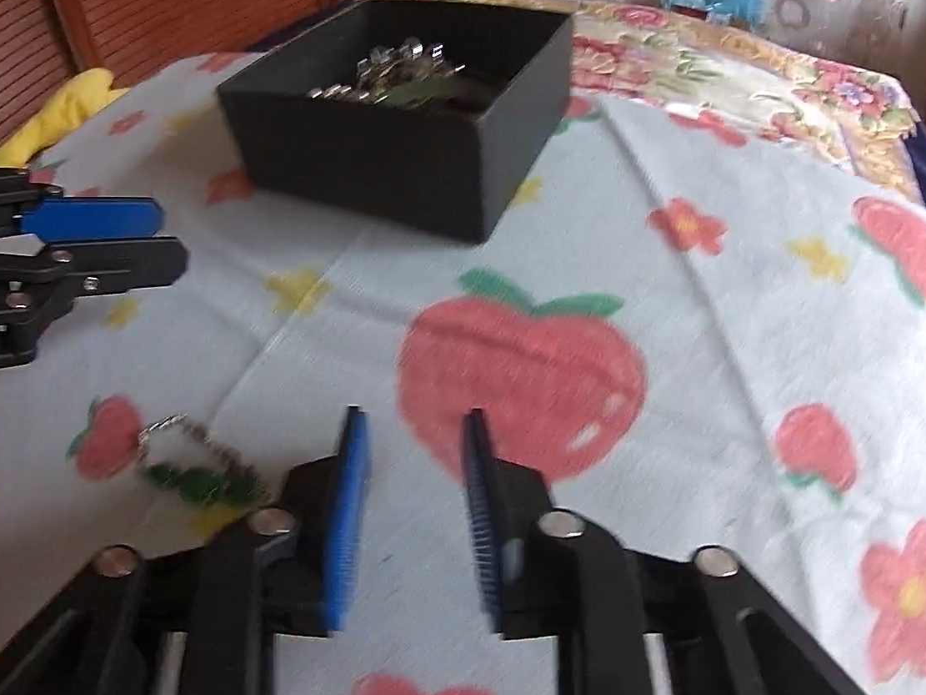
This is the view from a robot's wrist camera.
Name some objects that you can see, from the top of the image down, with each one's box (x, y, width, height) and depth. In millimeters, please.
black box: [218, 0, 355, 243], 175 mm
silver jewelry: [137, 415, 132, 91], 142 mm

